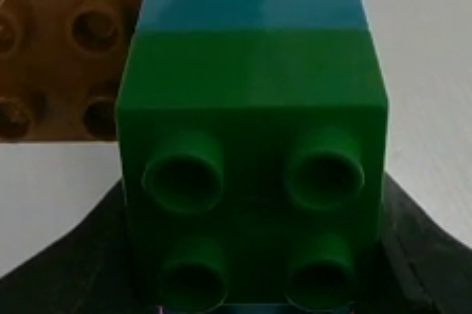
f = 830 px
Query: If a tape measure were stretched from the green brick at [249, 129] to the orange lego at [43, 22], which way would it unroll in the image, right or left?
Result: Left
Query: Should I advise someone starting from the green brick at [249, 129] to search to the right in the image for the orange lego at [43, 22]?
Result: No
